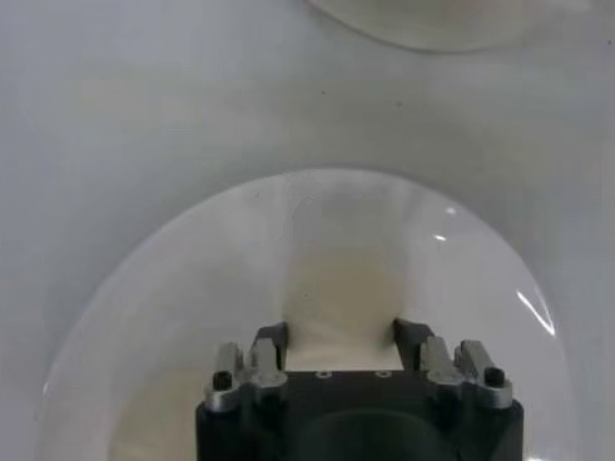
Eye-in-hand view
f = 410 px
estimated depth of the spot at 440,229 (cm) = 25
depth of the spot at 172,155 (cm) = 24
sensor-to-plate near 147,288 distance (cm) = 22
